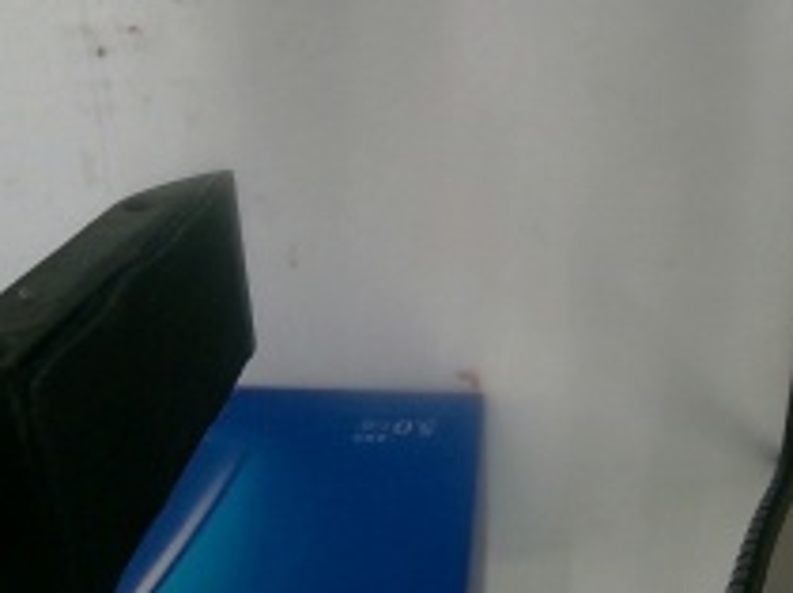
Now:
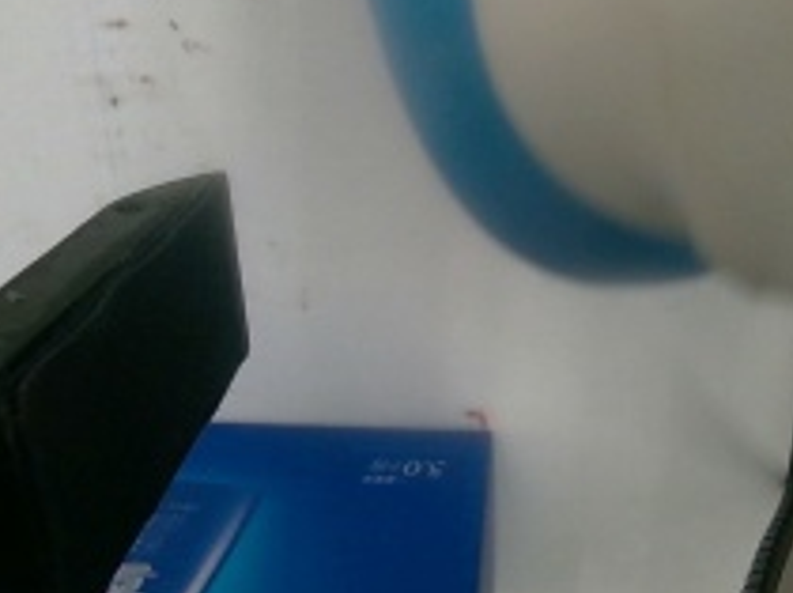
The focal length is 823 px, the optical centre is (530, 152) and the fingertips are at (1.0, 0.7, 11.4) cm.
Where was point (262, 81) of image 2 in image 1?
[252, 30]
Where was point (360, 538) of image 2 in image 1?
[349, 496]
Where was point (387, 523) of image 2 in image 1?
[376, 489]
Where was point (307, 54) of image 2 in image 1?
[298, 3]
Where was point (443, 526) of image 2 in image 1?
[435, 496]
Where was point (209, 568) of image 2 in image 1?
[185, 535]
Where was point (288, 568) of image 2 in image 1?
[274, 526]
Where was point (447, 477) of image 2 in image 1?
[438, 440]
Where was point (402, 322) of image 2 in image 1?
[393, 281]
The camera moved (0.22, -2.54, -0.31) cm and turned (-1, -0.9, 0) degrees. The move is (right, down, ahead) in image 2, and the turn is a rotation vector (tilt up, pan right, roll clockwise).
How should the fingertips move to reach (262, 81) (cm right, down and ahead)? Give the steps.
In image 1: (252, 30)
Lens distortion: small
Corrected for the turn = (252, 30) rotated by (1, 0.9, 0) degrees = (266, 16)
Shift in y = 16 − 81 = -65 px
Pixels from centre = 16 − 152 = -136 px
Depth = (focal length × move down − pixels from centre × move ahead) ÷ shift = (823 × (-2.54) − (-136) × (-0.31)) ÷ (-65) = (-2090.42 − 42.16) ÷ (-65) = -2132.58 ÷ (-65) = 32.8 cm
Right of the camera = (x − centre x) × depth ÷ focal length = (262 − 530) × 32.8 ÷ 823 = -10.7 cm
Down from the camera = (y − centre y) × depth ÷ focal length = (81 − 152) × 32.8 ÷ 823 = -2.8 cm
Offset = (right, down, depth) − fingertips = (-10.7, -2.8, 32.8) − (1.0, 0.7, 11.4) = (-11.7, -3.5, 21.4) cm
Would the fingertips close on that exact spot? no
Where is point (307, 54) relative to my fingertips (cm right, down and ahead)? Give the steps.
In image 1: (298, 3)
Lens distortion: small
Corrected for the turn = (298, 3) rotated by (1, 0.9, 0) degrees = (311, -11)
Shift in y = -11 − 54 = -65 px
Pixels from centre = -11 − 152 = -163 px
Depth = (focal length × move down − pixels from centre × move ahead) ÷ shift = (823 × (-2.54) − (-163) × (-0.31)) ÷ (-65) = (-2090.42 − 50.53) ÷ (-65) = -2140.95 ÷ (-65) = 32.9 cm
Right of the camera = (x − centre x) × depth ÷ focal length = (307 − 530) × 32.9 ÷ 823 = -8.9 cm
Down from the camera = (y − centre y) × depth ÷ focal length = (54 − 152) × 32.9 ÷ 823 = -3.9 cm
Offset = (right, down, depth) − fingertips = (-8.9, -3.9, 32.9) − (1.0, 0.7, 11.4) = (-9.9, -4.6, 21.5) cm
Would the fingertips close on that exact spot? no
